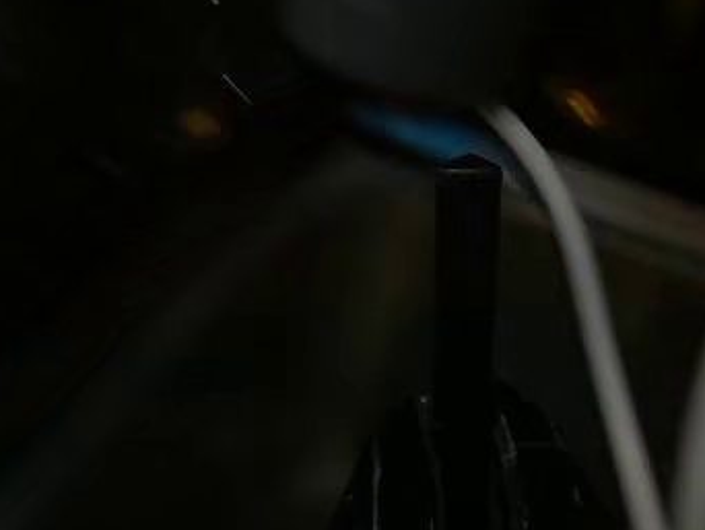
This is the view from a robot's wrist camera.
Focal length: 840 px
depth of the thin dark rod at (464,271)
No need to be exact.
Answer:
I'd estimate 9 cm.
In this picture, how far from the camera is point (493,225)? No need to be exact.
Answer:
9 cm, roughly.
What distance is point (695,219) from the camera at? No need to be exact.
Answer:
About 36 cm from the camera.
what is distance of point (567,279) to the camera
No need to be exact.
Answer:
Depth: 35 cm.
